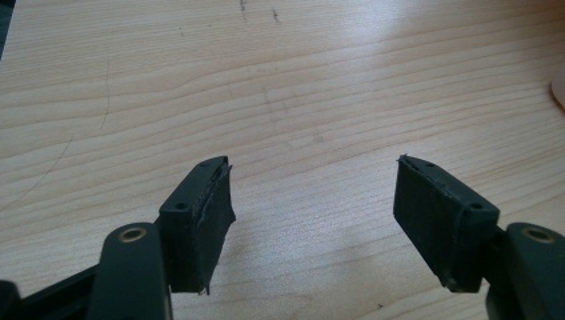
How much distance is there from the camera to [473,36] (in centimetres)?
19.0

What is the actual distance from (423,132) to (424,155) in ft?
0.045

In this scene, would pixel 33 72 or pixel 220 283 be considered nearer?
pixel 220 283

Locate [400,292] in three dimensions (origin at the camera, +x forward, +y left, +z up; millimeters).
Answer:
(114, -47, -53)

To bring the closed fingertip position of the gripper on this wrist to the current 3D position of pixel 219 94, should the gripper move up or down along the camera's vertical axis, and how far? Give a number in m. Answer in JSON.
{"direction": "up", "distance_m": 0.043}

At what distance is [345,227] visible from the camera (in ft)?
0.413

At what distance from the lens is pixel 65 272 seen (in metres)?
0.113

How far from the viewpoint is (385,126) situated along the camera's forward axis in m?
0.152

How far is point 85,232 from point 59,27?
0.460 ft

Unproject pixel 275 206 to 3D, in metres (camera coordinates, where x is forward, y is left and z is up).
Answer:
(0.129, 0.003, -0.021)

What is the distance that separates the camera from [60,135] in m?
0.142

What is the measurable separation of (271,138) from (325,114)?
0.033 m

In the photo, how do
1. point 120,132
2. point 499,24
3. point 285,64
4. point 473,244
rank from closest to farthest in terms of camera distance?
point 473,244
point 120,132
point 285,64
point 499,24

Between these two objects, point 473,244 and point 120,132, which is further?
point 120,132

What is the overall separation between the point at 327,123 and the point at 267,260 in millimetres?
75

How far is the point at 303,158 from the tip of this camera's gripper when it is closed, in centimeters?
3.0

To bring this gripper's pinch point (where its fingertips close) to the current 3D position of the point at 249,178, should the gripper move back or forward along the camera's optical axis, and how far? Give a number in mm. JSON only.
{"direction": "forward", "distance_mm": 23}

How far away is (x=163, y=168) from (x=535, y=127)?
7.72 inches

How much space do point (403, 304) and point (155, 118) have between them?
142 mm

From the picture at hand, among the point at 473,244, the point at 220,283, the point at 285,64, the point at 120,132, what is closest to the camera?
the point at 473,244

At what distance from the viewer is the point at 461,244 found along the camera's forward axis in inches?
2.68

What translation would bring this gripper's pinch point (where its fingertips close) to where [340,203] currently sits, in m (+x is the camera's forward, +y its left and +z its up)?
(0.018, -0.016, -0.013)

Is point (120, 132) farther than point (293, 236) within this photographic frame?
Yes

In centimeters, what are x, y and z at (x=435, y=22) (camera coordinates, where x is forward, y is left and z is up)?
(19.6, -10.6, 9.4)

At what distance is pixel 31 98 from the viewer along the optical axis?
152 millimetres

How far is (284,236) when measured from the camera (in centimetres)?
12.3

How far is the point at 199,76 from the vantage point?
16.4 cm
